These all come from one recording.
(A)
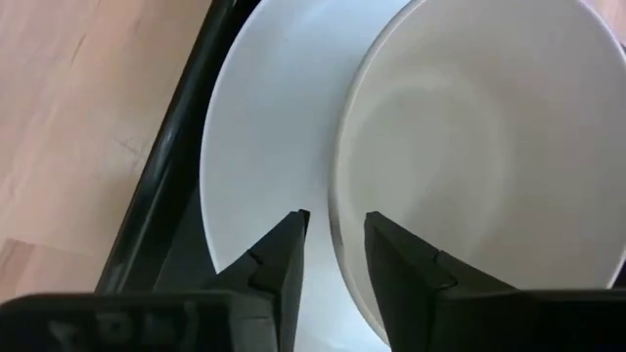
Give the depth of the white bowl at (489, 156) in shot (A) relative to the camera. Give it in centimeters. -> 18.3
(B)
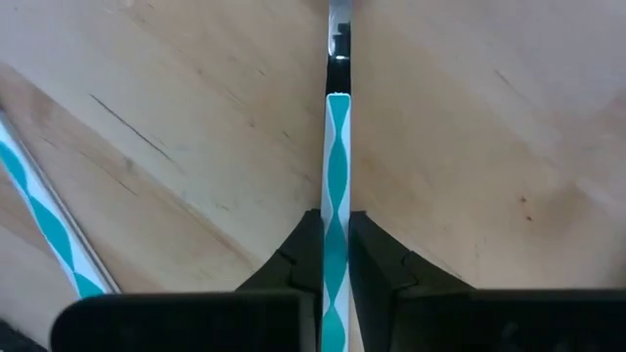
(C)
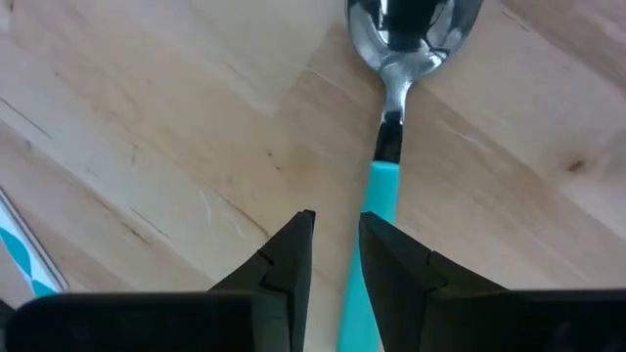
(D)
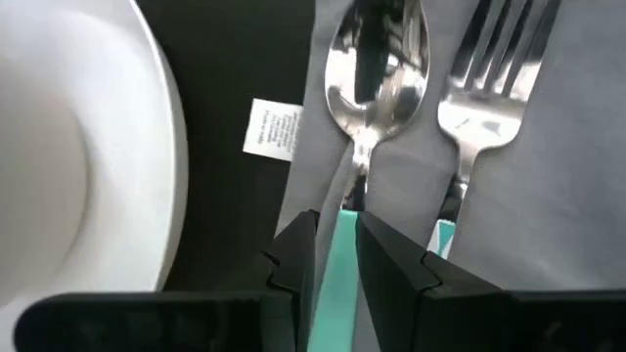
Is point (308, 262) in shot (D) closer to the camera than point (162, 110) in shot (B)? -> Yes.
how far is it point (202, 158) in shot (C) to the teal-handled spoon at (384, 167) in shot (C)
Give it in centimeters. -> 8.3
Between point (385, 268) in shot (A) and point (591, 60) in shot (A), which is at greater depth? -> point (591, 60) in shot (A)
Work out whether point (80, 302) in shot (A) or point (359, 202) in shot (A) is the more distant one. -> point (359, 202) in shot (A)
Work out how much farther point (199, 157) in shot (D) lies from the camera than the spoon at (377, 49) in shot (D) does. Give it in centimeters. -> 3.1
